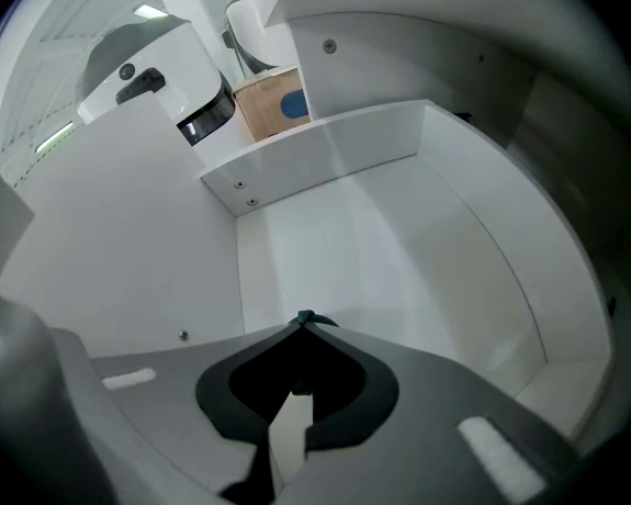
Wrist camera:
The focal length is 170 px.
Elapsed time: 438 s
Input: Length of the straight line joining the smooth white drawer near (396, 242) and point (254, 175) in millimetres?
Output: 175 millimeters
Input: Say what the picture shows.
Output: A wide-angle view from behind a grey and black gripper shows an empty white open-topped compartment, with a white machine and a cardboard-coloured box behind it.
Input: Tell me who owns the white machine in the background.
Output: The photo can't show who owns it.
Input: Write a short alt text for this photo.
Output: A gripper's view over an empty white compartment with a curved wall.
Input: Find the distance between point (254, 175) and the camera. (in millimetres)
Output: 174 millimeters
Input: What's the depth of the smooth white drawer near (396, 242) in this frame in millimetres?
Output: 164 millimeters
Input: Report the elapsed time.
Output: 438 s
